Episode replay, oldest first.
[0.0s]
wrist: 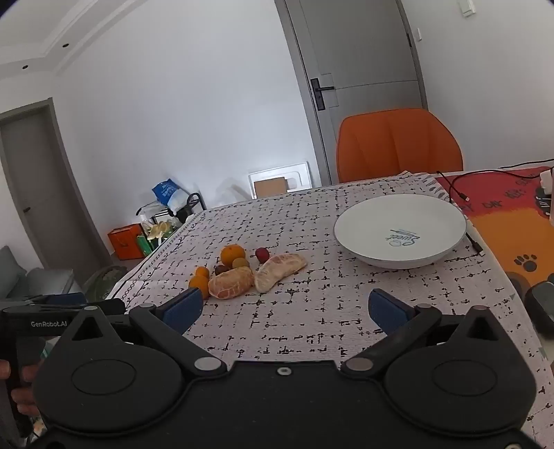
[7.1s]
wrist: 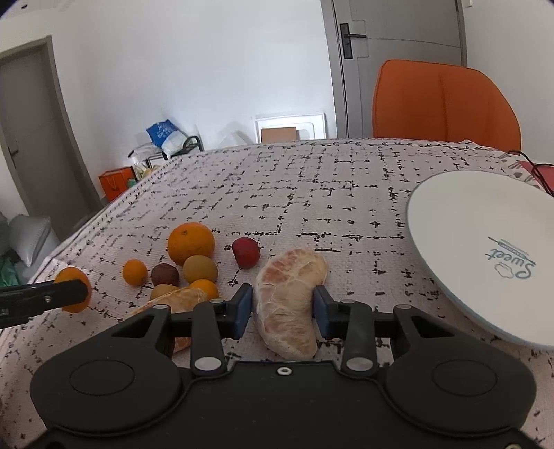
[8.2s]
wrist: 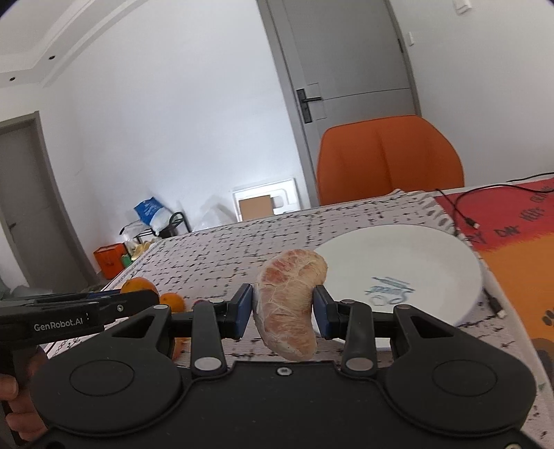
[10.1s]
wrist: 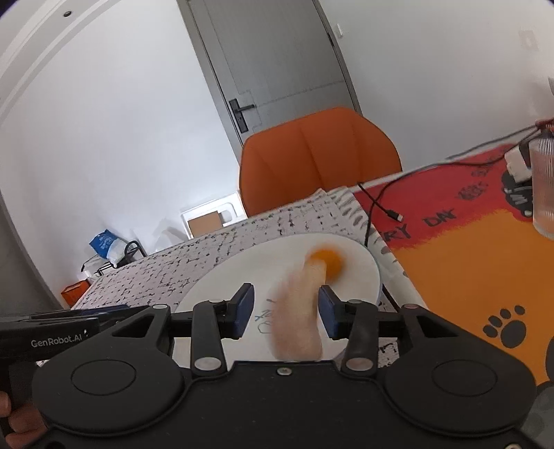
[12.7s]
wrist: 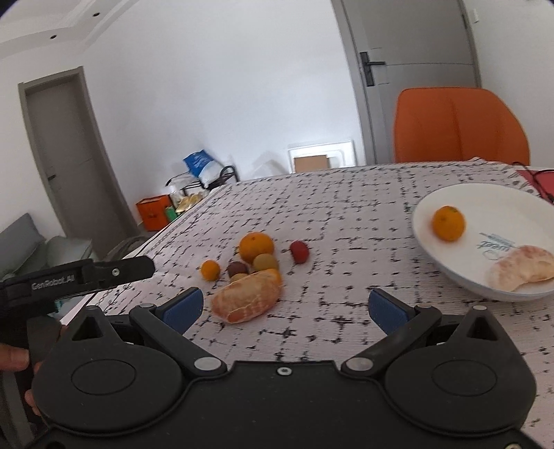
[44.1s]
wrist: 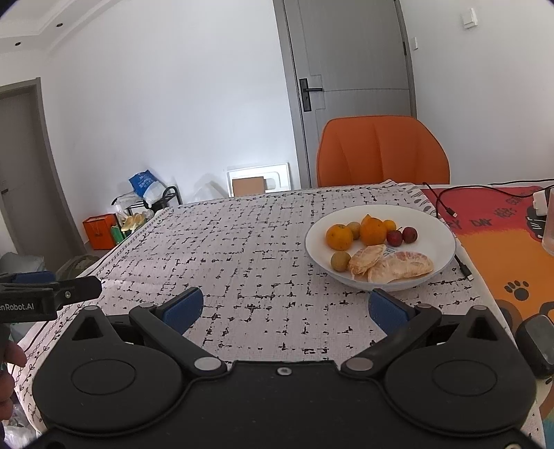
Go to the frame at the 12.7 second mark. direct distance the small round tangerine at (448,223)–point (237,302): 0.23 m
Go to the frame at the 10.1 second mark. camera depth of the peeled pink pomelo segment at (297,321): 0.12 m
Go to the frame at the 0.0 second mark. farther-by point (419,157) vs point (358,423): 0.79 m
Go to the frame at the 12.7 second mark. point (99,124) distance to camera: 2.16 m
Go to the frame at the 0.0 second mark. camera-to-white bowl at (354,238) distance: 0.40 m
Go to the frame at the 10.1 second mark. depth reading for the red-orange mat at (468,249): 0.23 m
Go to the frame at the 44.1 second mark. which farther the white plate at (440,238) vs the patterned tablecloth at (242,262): the patterned tablecloth
